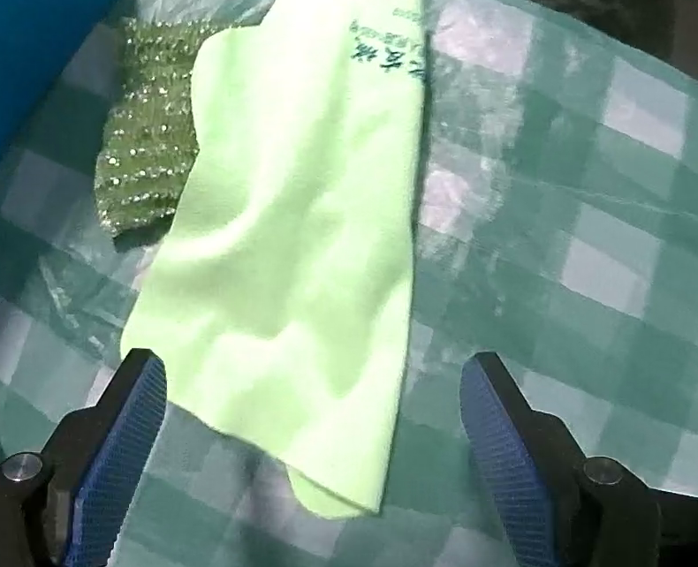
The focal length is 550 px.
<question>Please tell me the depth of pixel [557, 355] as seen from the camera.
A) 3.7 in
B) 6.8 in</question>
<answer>B)</answer>
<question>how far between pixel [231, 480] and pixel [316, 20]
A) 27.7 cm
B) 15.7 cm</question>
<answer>B)</answer>
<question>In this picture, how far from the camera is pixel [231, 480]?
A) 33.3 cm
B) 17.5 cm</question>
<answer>B)</answer>
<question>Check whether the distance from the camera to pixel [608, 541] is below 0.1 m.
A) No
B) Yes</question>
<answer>B)</answer>
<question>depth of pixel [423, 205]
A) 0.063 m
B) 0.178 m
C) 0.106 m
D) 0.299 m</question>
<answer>B)</answer>
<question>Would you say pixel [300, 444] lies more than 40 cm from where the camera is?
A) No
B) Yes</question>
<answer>A)</answer>
